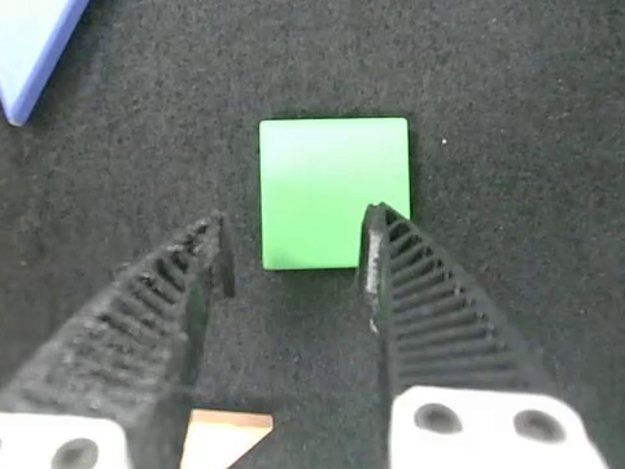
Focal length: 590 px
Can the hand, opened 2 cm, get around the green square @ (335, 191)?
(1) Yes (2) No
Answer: 2
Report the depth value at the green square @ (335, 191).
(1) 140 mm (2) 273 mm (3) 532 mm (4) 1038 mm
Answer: 1
